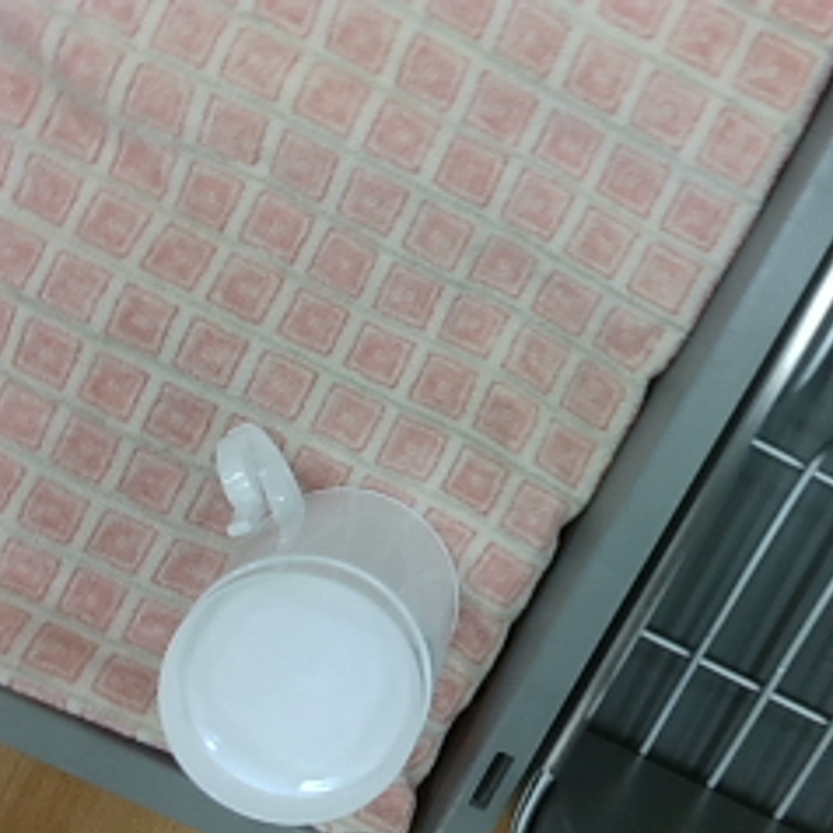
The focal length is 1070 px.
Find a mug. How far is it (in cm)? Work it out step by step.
Pixel: (302, 666)
Edge pixels: (194, 606), (438, 669)
Size in the image = sqrt((438 - 194)^2 + (669 - 606)^2) = 252 px
Actual size ≈ 6.4 cm
Depth = focal length * actual size / size in the image = 1070 * 6.4 / 252 = 27.2 cm
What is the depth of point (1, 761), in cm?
45.6
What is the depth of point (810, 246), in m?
0.303
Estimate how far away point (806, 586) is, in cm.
41.5
